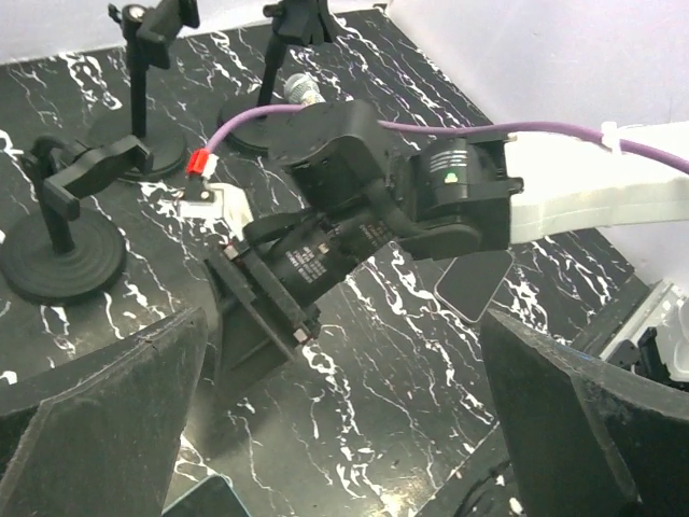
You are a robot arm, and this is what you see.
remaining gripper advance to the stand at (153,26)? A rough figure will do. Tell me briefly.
35 centimeters or so.
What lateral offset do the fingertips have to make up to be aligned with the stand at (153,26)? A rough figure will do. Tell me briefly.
About 17 centimeters to the left, I think.
